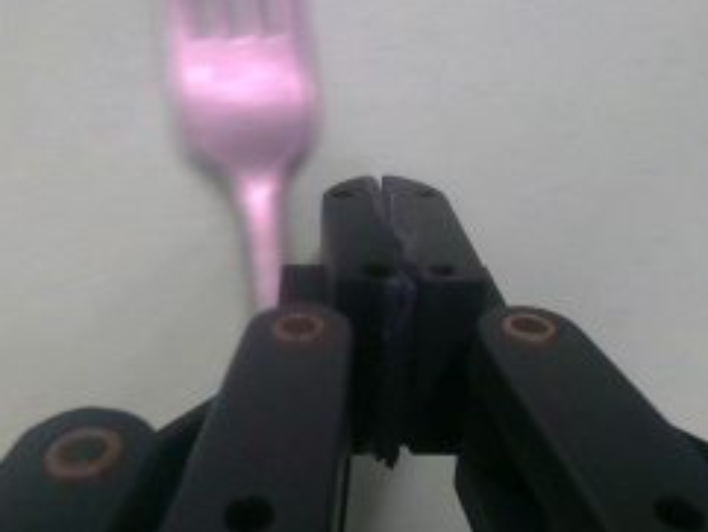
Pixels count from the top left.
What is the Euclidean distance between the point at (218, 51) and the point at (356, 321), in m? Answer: roughly 0.056 m
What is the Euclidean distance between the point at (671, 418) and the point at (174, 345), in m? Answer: roughly 0.092 m
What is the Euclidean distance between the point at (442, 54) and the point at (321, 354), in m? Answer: roughly 0.069 m
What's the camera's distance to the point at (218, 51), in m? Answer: Roughly 0.110 m.
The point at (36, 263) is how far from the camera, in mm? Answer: Roughly 100 mm.
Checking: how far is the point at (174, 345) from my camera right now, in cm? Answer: 10.3 cm or so.
